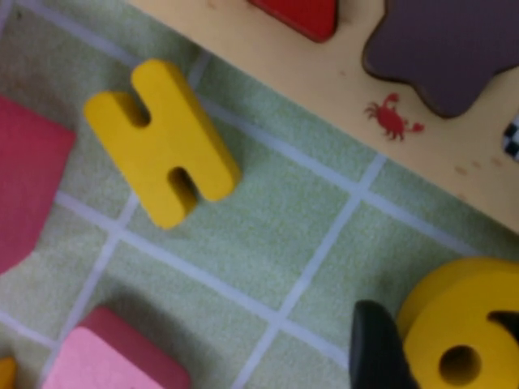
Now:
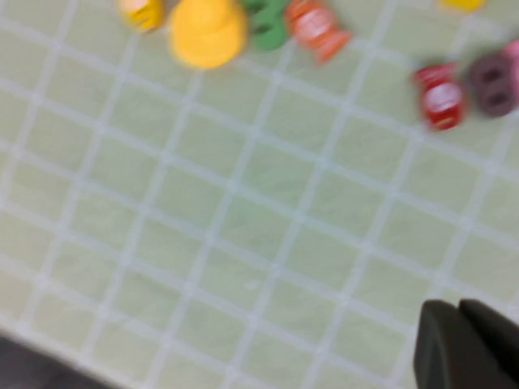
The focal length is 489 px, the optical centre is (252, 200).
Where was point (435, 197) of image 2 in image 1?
out of view
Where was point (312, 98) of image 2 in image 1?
out of view
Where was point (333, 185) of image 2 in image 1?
out of view
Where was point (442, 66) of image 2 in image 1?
out of view
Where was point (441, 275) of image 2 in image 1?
out of view
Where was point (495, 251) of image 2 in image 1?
out of view
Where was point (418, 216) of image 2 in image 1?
out of view
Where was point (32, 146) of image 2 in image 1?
out of view
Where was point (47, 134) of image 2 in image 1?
out of view
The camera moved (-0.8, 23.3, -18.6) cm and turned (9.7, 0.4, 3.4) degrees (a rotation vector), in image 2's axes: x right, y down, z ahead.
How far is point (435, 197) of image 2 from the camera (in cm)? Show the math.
Match in image 1: out of view, so can't triangulate
Depth ≈ 33.2 cm
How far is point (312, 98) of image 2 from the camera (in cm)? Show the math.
Match in image 1: out of view, so can't triangulate
Depth ≈ 33.6 cm
